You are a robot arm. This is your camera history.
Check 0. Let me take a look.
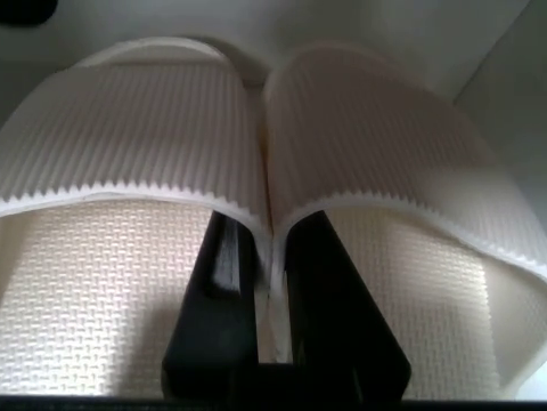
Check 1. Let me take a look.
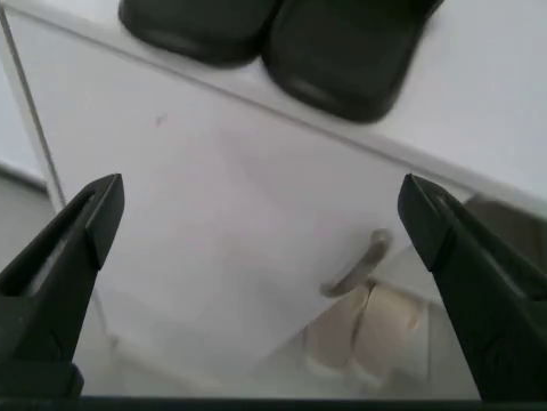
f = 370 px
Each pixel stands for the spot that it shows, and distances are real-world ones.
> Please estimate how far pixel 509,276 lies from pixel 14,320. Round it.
Best guess: 10 centimetres.
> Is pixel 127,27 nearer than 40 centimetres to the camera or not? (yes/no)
Yes.
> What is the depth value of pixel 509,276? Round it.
Depth: 9 centimetres.
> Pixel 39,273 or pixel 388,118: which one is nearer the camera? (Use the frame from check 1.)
Going with pixel 39,273.
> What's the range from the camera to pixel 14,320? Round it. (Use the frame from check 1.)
About 7 centimetres from the camera.
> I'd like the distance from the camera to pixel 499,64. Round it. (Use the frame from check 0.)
Close to 21 centimetres.
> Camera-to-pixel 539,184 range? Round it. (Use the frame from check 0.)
I'd say 18 centimetres.
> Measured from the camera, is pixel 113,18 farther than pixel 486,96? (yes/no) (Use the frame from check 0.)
No.
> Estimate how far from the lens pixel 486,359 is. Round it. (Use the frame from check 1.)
9 centimetres, roughly.
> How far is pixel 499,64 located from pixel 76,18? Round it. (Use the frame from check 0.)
Roughly 22 centimetres.
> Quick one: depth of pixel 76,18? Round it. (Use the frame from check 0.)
Somewhere near 17 centimetres.
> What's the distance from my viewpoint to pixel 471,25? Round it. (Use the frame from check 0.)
Roughly 20 centimetres.
